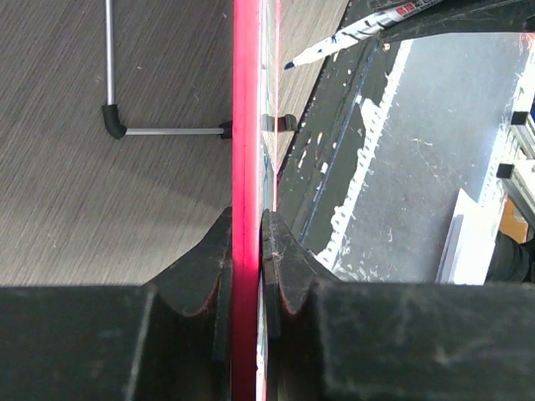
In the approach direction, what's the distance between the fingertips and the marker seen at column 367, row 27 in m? 0.119
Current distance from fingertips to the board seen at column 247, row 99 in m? 0.066
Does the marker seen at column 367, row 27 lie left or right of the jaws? right
